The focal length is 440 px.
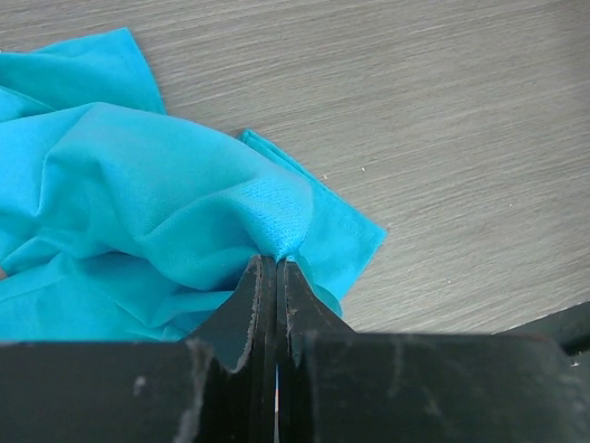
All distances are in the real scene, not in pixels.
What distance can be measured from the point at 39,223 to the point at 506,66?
1.370 feet

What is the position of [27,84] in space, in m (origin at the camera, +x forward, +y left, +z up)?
(0.320, 0.201, 0.103)

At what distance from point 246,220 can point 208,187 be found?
42 millimetres

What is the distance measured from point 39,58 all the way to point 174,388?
0.364 meters

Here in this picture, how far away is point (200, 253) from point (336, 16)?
0.902 ft

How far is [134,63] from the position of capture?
1.104 ft

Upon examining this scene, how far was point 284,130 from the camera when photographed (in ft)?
1.193

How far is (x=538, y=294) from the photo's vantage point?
404 millimetres

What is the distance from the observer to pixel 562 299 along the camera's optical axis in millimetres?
409

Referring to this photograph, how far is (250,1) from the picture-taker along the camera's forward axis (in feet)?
1.190

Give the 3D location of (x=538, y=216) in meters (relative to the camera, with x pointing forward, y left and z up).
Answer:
(0.407, -0.224, 0.005)

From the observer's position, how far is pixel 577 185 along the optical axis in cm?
41.7

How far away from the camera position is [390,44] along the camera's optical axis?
385 millimetres

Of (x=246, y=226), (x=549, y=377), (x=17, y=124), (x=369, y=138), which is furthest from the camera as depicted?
(x=369, y=138)

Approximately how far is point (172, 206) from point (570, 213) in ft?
1.243

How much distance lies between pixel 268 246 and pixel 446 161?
28.3 cm

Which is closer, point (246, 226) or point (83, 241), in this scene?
point (246, 226)

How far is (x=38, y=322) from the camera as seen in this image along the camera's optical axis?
311 mm

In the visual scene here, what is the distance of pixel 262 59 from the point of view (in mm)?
362

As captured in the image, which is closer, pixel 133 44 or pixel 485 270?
pixel 133 44

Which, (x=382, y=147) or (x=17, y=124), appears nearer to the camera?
(x=17, y=124)

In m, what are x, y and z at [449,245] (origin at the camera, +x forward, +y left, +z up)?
(0.389, -0.136, -0.021)

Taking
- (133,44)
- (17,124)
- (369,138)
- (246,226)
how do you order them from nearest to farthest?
(246,226), (17,124), (133,44), (369,138)
